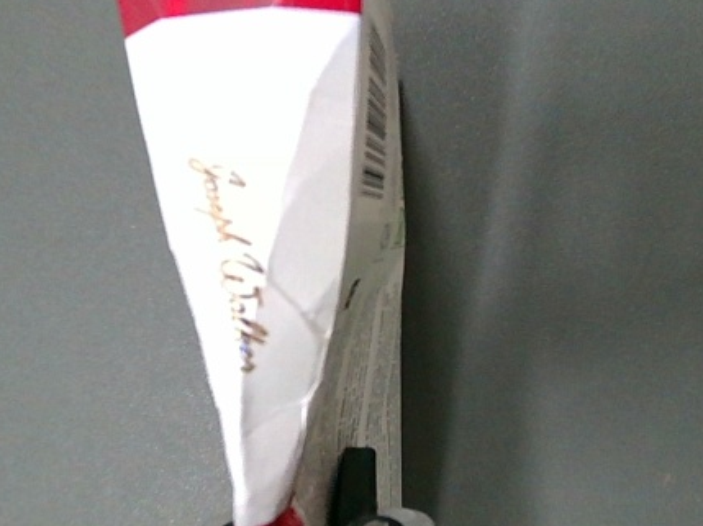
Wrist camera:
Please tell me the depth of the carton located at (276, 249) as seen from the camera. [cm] 9.1
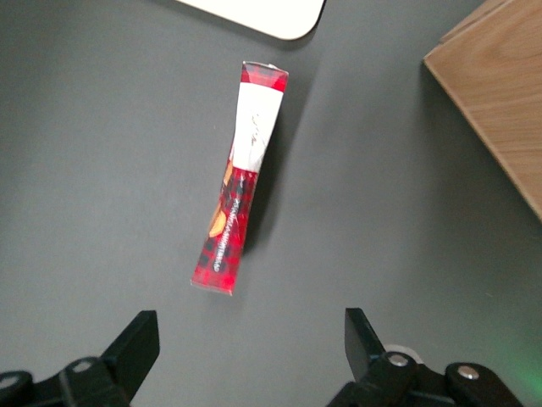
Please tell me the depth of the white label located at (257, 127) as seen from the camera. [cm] 28.1
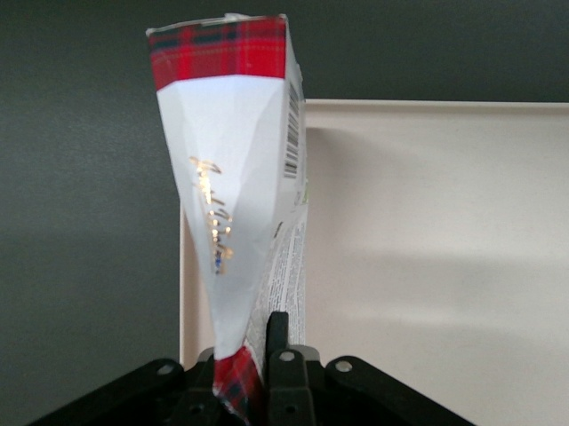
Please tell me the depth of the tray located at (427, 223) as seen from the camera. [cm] 23.6
